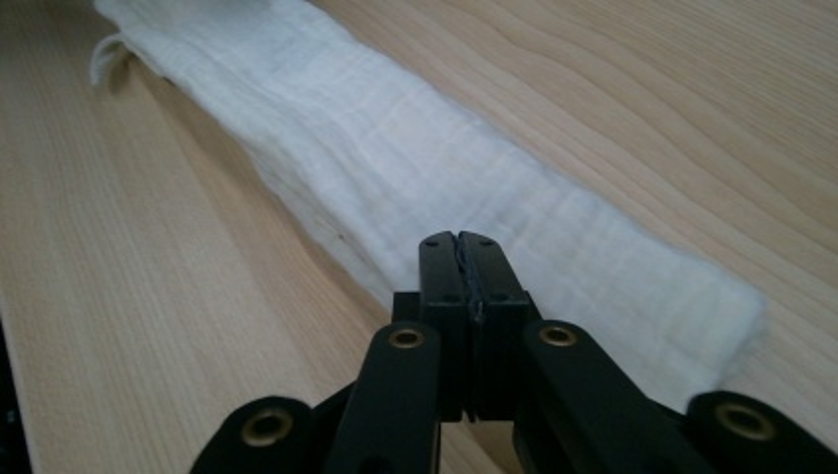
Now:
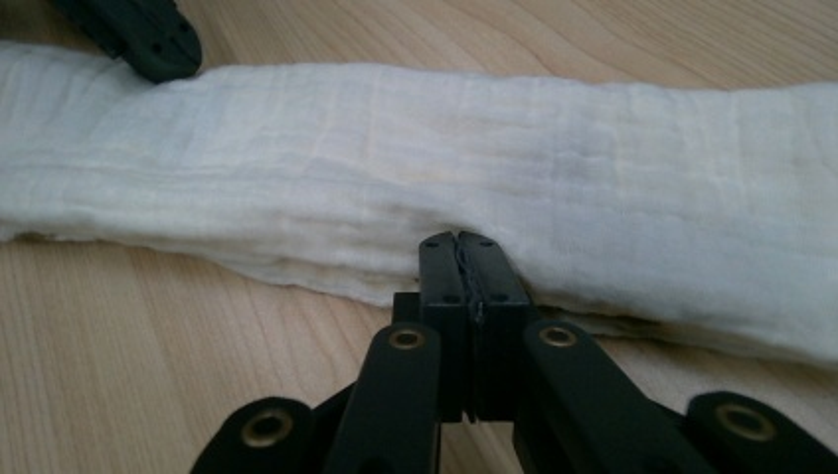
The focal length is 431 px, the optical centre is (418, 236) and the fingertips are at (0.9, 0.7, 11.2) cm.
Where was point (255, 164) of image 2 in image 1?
[297, 107]
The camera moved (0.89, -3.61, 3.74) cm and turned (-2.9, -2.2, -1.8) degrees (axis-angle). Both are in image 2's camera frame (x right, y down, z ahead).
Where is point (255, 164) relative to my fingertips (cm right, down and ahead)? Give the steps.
In image 1: (297, 107)
Lens distortion: small
With the camera's turn undone = (297, 107) rotated by (2.9, 2.2, 1.8) degrees = (317, 81)
Shift in y = 81 - 164 = -83 px
Pixels from centre = 81 - 236 = -155 px
Depth = (focal length * move down - pixels from centre * move ahead) / shift = (431 * (-3.61) - (-155) * 3.74) / (-83) = (-1555.91 - (-579.7)) / (-83) = -976.21 / (-83) = 11.8 cm
Right of the camera = (x - centre x) * depth / focal length = (255 - 418) * 11.8 / 431 = -4.5 cm
Down from the camera = (y - centre y) * depth / focal length = (164 - 236) * 11.8 / 431 = -2.0 cm
Offset = (right, down, depth) - fingertips = (-4.5, -2.0, 11.8) - (0.9, 0.7, 11.2) = (-5.4, -2.7, 0.6) cm
Would closing now pinch that exact spot? no
